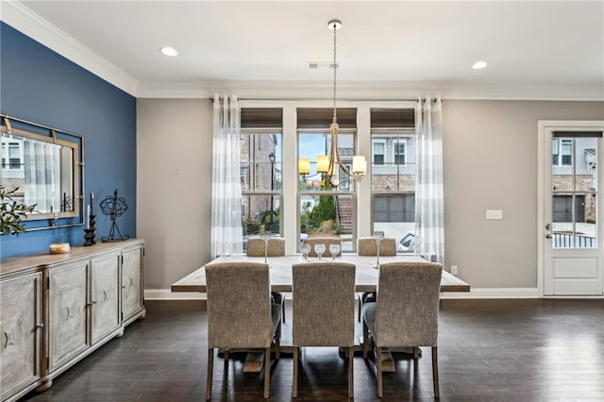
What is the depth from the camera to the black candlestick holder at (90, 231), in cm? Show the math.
Edge pixels: (90, 213), (90, 245)
Real span across the view ≈ 31.0 cm
Apparent span = 245 − 213 = 32 px
Focal length ≈ 320 px
Depth = focal length × real span ÷ apparent span = 320 × 31.0 ÷ 32 = 310.0 cm
